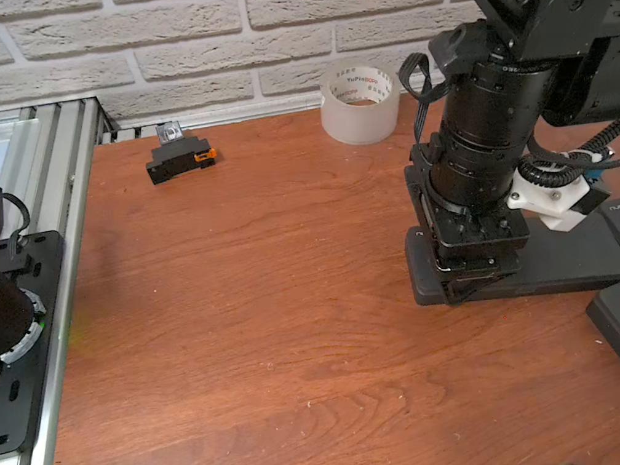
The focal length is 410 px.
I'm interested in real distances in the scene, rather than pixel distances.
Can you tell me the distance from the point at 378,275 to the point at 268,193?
0.507ft

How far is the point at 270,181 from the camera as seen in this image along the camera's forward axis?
47.9cm

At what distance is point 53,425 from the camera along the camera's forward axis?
0.34m

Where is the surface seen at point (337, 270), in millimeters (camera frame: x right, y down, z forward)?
(29, 35, 402)

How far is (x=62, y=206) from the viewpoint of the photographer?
1.563 feet

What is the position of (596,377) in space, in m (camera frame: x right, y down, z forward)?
(0.240, 0.113, 0.318)

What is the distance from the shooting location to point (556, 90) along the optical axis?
9.23 inches

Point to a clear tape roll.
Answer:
[360,102]

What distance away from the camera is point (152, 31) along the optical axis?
0.54 m

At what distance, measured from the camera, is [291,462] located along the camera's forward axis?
303 mm

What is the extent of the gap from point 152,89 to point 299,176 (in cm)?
25.6

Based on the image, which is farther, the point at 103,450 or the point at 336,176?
the point at 336,176

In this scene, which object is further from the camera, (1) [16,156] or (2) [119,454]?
(1) [16,156]

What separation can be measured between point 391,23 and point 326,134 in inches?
7.43

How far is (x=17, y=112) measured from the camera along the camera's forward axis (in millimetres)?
574

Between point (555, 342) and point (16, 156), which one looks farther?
point (16, 156)

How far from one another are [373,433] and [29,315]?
297mm

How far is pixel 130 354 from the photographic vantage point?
14.44 inches
